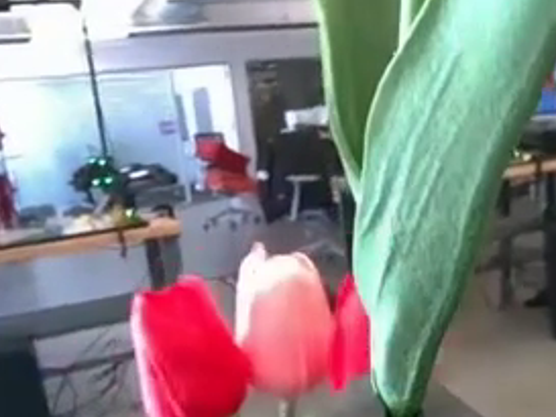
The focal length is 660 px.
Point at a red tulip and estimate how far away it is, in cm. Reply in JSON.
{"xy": [192, 363], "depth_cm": 19.1}
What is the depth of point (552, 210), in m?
3.947
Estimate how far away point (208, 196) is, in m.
5.028
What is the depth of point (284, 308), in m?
0.202
